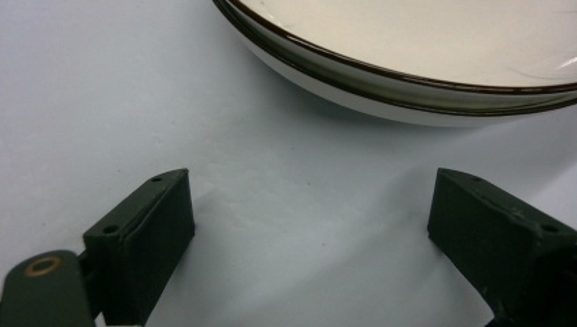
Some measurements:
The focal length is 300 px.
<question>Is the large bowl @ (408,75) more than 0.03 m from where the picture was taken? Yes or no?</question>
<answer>yes</answer>
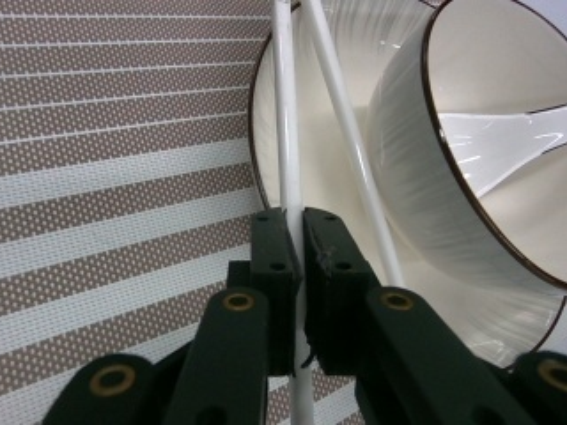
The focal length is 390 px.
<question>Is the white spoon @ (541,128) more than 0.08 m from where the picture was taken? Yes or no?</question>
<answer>yes</answer>
